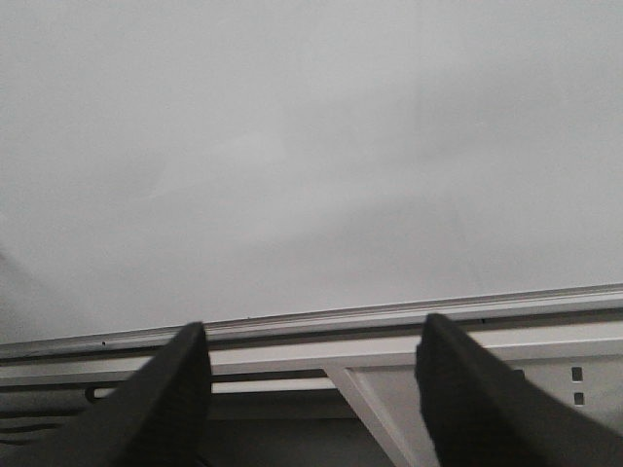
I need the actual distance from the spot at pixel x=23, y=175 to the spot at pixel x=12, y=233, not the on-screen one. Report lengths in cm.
6.5 centimeters
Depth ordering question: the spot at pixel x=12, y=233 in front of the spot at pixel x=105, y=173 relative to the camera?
No
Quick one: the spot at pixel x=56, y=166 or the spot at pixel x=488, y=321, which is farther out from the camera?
The spot at pixel x=488, y=321
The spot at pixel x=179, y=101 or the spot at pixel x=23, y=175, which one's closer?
The spot at pixel x=179, y=101
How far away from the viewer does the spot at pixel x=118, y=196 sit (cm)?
29.3 centimeters
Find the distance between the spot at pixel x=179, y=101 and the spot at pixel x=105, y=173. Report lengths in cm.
7.7 centimeters
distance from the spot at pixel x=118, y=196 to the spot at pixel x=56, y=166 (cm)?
3.7 centimeters
